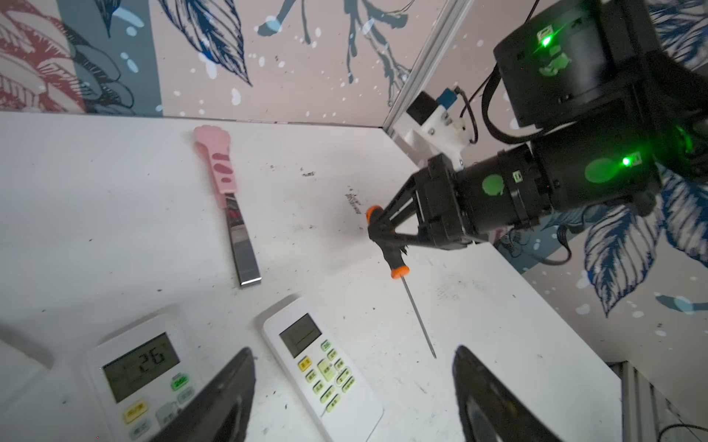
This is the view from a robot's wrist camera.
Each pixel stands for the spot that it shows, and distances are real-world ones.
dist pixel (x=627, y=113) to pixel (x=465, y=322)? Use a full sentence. The real-world distance between pixel (x=627, y=113) and pixel (x=465, y=322) is approximately 30.3 centimetres.
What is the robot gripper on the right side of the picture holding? A screwdriver
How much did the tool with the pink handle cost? Can't tell from the photo
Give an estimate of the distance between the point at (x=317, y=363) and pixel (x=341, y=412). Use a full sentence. In the real scene, the point at (x=317, y=363) and pixel (x=341, y=412) are separated by 4.1 centimetres, point to point.
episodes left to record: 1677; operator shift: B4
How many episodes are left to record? 1677 episodes
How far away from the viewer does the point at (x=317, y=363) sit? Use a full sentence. The point at (x=317, y=363) is at a depth of 23.2 centimetres.
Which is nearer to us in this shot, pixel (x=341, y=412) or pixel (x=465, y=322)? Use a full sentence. Of the two, pixel (x=341, y=412) and pixel (x=465, y=322), the one nearest the camera is pixel (x=341, y=412).
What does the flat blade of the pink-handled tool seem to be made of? Metal
